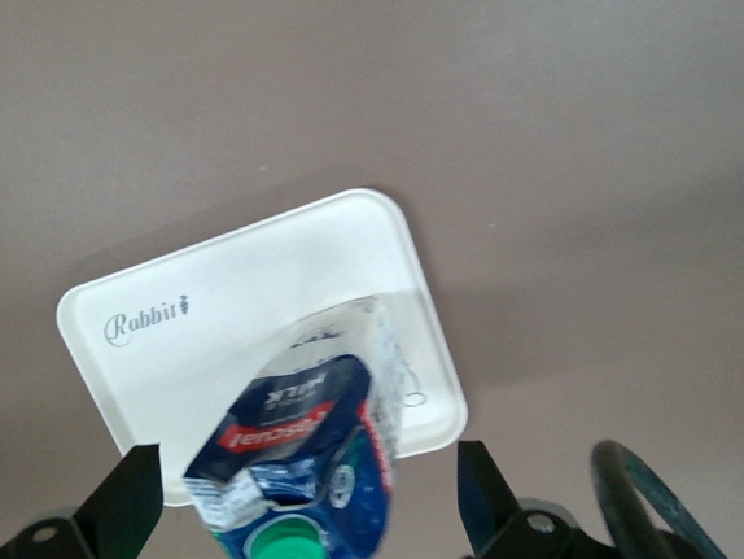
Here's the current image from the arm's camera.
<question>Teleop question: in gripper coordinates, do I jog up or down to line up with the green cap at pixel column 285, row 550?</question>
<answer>down</answer>
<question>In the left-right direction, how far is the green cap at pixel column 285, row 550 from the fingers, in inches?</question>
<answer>left by 0.4 in</answer>
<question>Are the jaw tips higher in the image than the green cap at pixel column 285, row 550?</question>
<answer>yes</answer>
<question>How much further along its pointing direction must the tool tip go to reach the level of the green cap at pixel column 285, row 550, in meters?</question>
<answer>0.026 m</answer>
